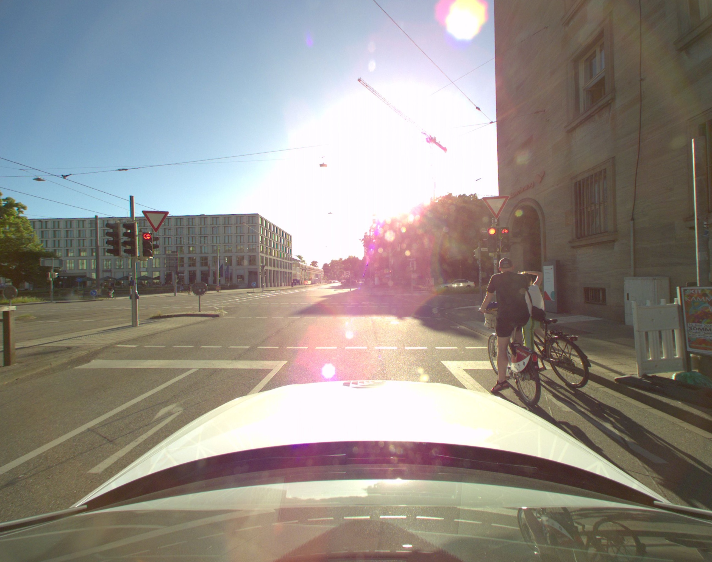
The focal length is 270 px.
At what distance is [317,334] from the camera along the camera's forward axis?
309 inches

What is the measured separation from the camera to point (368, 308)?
1487 centimetres

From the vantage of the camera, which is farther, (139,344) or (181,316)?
(181,316)

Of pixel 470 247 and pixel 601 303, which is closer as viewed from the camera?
pixel 601 303

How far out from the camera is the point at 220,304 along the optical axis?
18.9 m

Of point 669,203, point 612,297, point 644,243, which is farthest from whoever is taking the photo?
point 612,297

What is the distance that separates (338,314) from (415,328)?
15.5ft

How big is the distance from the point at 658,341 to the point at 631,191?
19.6 ft

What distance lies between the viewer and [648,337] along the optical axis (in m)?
3.67

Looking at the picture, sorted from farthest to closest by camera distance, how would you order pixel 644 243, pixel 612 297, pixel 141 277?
pixel 141 277, pixel 612 297, pixel 644 243

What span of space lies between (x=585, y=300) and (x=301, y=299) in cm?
1810

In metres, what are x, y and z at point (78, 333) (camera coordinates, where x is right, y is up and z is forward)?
(-8.69, -1.65, 8.19)

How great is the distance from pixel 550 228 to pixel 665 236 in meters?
4.12

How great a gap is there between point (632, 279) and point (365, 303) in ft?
42.2

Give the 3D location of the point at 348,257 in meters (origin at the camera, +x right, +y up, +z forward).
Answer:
(-3.60, 6.25, 76.40)

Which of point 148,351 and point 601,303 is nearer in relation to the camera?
point 148,351

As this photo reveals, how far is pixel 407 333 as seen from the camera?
7935 millimetres

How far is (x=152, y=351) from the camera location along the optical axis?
610cm

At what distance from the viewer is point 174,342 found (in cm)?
684

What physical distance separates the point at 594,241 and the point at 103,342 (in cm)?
1438

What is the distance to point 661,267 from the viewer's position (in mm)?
6632

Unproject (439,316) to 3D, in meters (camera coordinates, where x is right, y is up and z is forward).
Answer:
(3.43, -1.60, 11.59)

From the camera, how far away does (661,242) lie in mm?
6640
